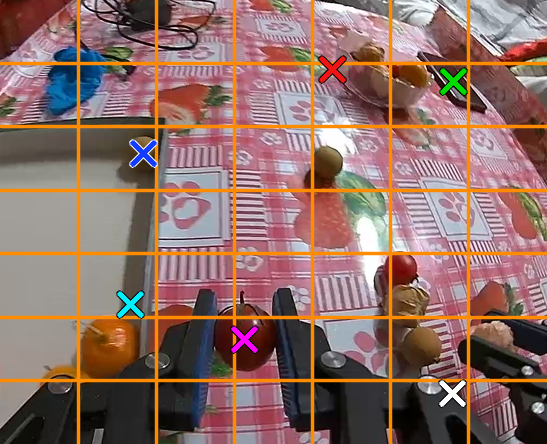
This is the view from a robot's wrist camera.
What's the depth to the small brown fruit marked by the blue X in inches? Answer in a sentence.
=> The small brown fruit marked by the blue X lies at roughly 8.8 inches from the camera.
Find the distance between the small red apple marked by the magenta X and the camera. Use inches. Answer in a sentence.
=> Seen from the camera, the small red apple marked by the magenta X lies at a depth of 4.0 inches.
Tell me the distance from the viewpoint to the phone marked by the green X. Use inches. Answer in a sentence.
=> Looking through the camera, the phone marked by the green X is about 17.2 inches away.
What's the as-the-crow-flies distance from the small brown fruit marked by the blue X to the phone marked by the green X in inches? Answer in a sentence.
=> Going straight from the small brown fruit marked by the blue X to the phone marked by the green X covers 19.1 inches.
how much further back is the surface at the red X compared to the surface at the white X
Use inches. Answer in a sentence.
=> Behind the surface at the white X, at a greater camera distance, sits the surface at the red X, by 12.6 inches.
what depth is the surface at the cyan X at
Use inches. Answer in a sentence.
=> The distance from the camera to the surface at the cyan X is 6.9 inches.
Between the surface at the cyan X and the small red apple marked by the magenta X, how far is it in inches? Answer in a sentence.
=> Taking depth into account, the small red apple marked by the magenta X and the surface at the cyan X are 4.2 inches apart.
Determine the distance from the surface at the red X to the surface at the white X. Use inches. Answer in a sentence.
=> Between the surface at the red X and the surface at the white X, the distance is 15.8 inches.
